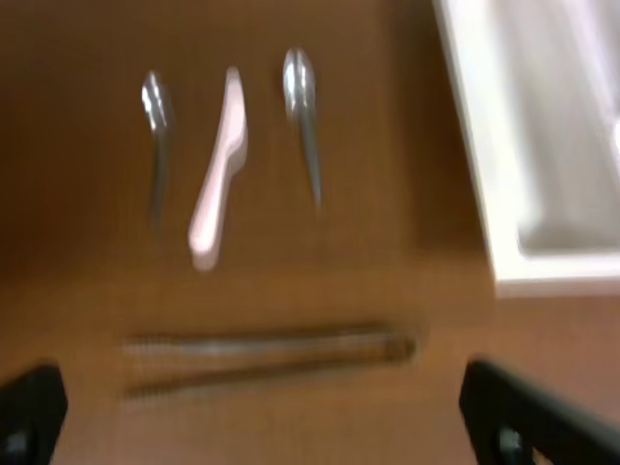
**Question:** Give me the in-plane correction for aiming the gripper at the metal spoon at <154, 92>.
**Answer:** Left 11.8 cm and up 1.1 cm.

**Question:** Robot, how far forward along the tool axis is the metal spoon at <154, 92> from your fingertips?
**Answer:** 39.0 cm.

